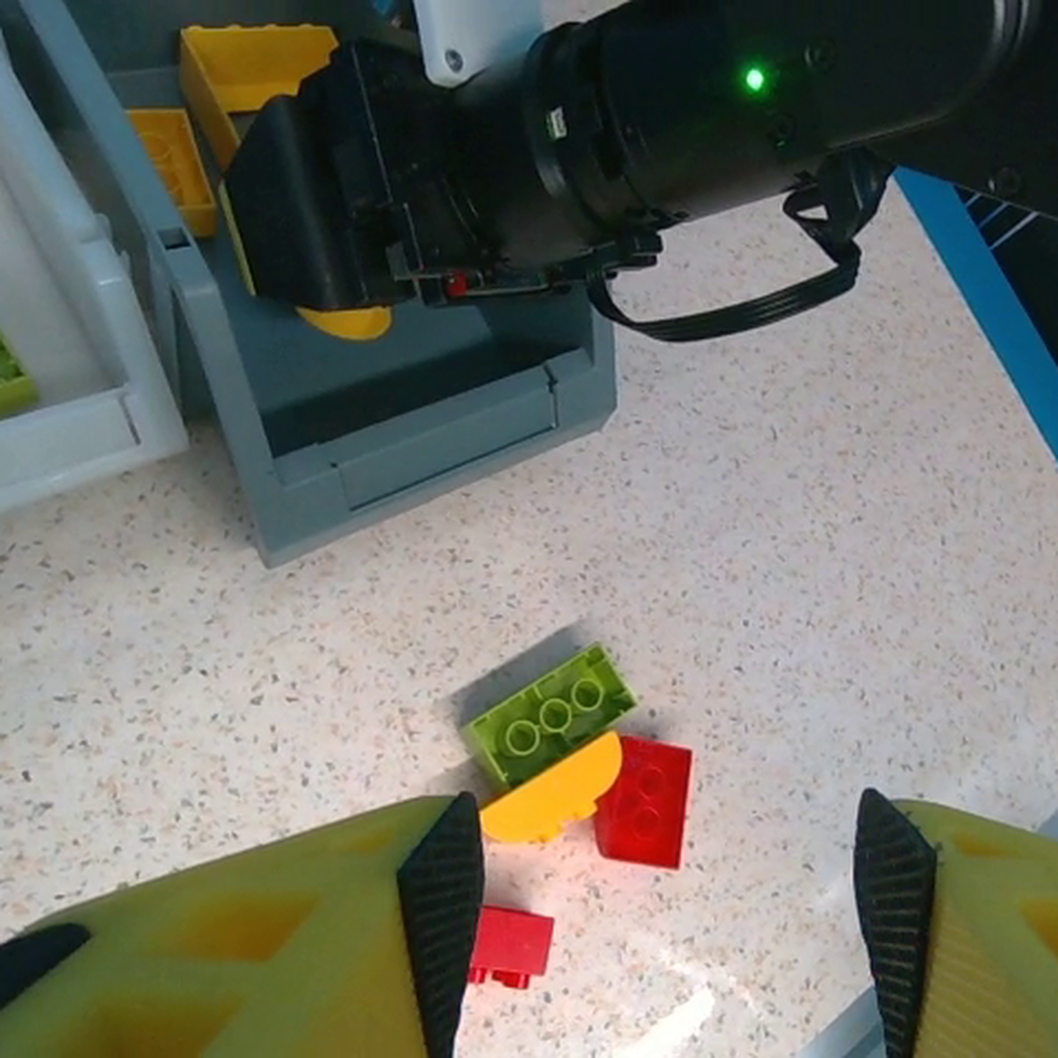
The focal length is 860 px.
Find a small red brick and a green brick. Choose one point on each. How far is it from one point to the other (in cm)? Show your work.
Small red brick: at (510, 946), depth ≈ 29.5 cm
Green brick: at (552, 710), depth ≈ 34.9 cm
Difference in the image plane ≈ 7.1 cm
Depth difference = 34.9 − 29.5 = 5.4 cm
Total distance = √(difference in the image plane² + depth difference²) = √(7.1² + 5.4²) = 8.9 cm
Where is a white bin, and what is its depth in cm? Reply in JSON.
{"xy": [65, 430], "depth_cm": 28.0}
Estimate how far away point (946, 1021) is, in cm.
6.7
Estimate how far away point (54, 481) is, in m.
0.28
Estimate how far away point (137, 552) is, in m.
0.32
